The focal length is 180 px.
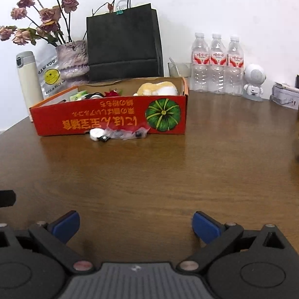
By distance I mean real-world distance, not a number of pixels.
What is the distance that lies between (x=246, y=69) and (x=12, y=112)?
4.169 feet

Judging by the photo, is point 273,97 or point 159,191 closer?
point 159,191

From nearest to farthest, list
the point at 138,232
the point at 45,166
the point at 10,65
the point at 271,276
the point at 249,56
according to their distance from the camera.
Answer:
the point at 271,276 < the point at 138,232 < the point at 45,166 < the point at 249,56 < the point at 10,65

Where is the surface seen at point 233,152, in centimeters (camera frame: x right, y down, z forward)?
(12.9, 0.2, 25.9)

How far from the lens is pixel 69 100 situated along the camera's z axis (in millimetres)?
481

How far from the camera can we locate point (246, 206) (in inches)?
6.56

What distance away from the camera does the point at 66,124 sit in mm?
337

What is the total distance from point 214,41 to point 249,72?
0.161 m

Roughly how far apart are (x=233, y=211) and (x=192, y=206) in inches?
1.75

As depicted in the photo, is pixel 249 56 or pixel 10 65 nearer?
pixel 249 56

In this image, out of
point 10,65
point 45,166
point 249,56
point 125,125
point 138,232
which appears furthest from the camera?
point 10,65

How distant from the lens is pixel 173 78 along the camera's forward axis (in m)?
0.475

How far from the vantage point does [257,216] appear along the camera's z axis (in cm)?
15.4

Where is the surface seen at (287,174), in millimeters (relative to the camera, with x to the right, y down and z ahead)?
(202, 28, 206)

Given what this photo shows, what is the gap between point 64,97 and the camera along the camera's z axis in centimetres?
45.7

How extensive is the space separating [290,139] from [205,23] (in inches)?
19.68

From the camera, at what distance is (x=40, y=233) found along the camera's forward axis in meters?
0.067

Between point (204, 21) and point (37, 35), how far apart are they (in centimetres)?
61.7

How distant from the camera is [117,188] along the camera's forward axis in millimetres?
205

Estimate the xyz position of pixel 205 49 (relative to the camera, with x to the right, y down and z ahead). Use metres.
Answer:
(0.198, -0.357, 0.548)

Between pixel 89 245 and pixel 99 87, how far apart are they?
1.561ft

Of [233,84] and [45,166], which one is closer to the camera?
[45,166]

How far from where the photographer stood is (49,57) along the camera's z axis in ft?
2.092
